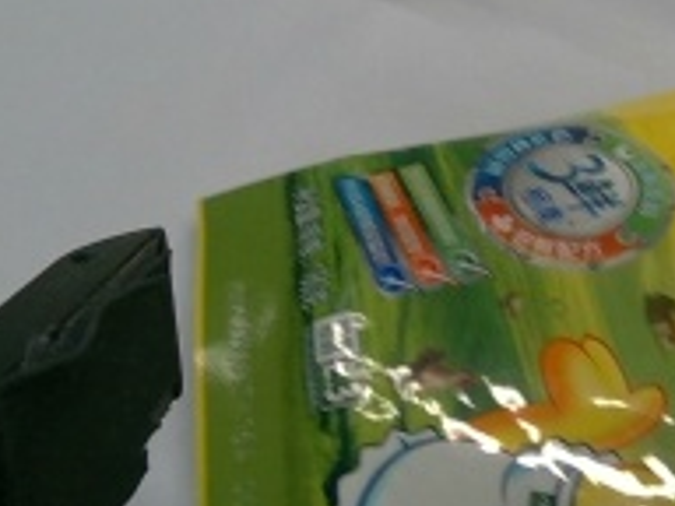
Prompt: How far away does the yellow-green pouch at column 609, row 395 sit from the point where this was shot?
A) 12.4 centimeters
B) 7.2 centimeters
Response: A

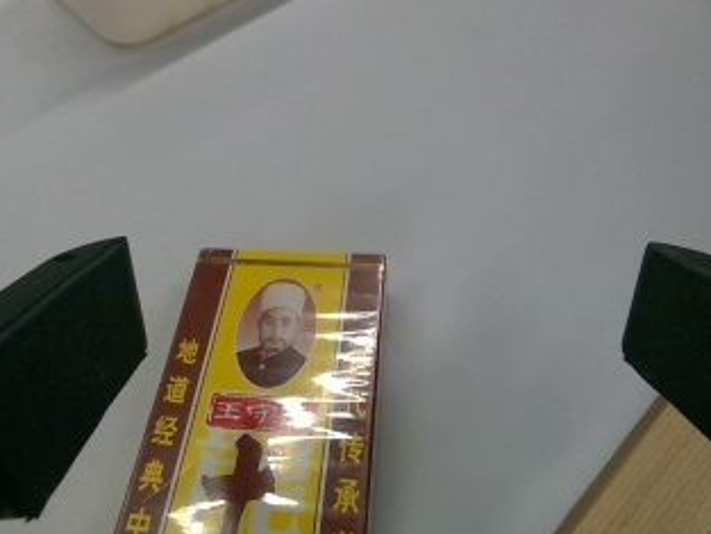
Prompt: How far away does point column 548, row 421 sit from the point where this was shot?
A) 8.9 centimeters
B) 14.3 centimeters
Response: B

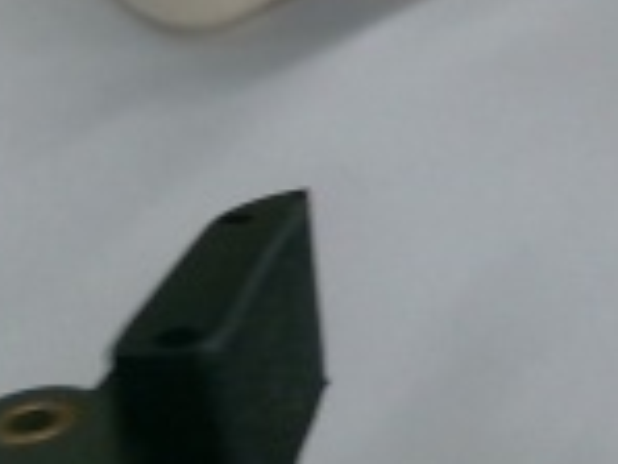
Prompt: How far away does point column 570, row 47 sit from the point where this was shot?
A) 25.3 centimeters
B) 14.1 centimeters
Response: A

